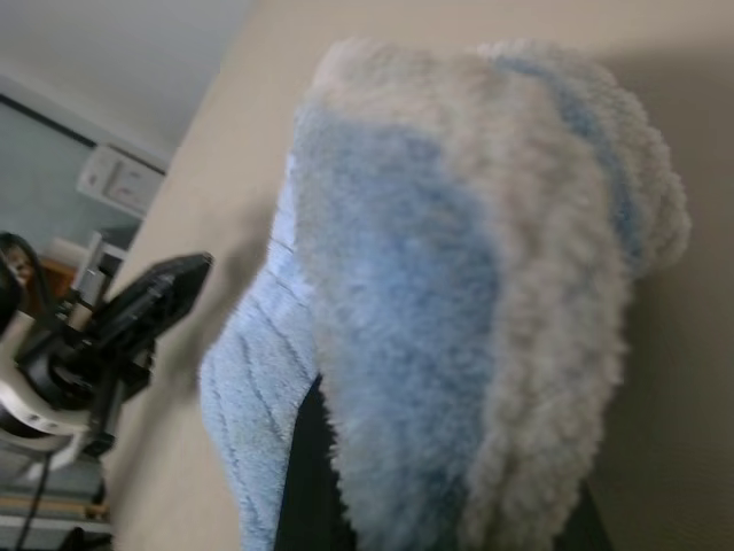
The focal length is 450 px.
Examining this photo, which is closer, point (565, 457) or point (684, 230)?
point (565, 457)

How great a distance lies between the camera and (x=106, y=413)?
225mm

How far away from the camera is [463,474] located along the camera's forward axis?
0.059 meters

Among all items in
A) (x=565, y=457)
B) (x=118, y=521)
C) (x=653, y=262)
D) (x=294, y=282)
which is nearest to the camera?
(x=565, y=457)

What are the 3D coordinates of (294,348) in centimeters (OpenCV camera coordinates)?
(-1.6, 1.8, 11.1)

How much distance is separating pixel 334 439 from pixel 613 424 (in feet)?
0.196

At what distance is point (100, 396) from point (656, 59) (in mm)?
265

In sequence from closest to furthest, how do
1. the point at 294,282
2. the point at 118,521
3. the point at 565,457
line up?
1. the point at 565,457
2. the point at 294,282
3. the point at 118,521

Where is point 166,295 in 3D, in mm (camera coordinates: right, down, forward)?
(-99, 10, 229)

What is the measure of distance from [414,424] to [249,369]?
0.216 feet

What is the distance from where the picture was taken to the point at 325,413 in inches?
2.46

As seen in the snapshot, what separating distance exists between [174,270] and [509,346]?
0.206 m

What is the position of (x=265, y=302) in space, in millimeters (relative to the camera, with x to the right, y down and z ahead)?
(-27, 8, 126)

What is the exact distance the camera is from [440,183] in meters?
0.065

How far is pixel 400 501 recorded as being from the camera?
0.189ft

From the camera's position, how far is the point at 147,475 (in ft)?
0.957

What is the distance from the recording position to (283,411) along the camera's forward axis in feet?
0.340

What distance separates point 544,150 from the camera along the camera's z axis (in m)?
0.066

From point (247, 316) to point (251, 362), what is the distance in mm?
18

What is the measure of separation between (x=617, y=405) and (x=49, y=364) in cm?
25.0

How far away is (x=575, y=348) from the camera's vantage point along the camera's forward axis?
0.061 metres

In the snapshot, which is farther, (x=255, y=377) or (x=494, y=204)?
(x=255, y=377)

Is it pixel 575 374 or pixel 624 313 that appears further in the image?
pixel 624 313
